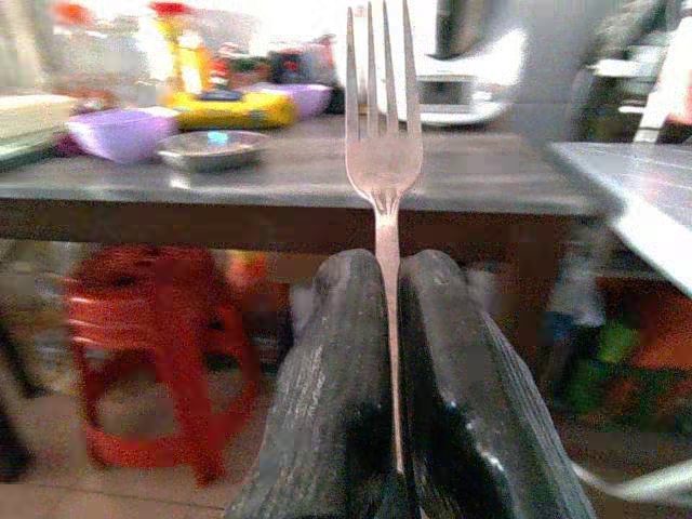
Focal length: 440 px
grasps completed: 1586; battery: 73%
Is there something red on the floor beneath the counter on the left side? Yes, something red stands on the floor there.
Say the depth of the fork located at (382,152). 122 mm
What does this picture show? A dark gripper holds a metal fork upright in a cluttered room, with a counter full of items and red plastic stools behind it.
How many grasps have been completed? 1586 grasps have been completed.
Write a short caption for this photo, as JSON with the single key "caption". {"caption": "A gripper holding a utensil upright in front of a cluttered counter"}
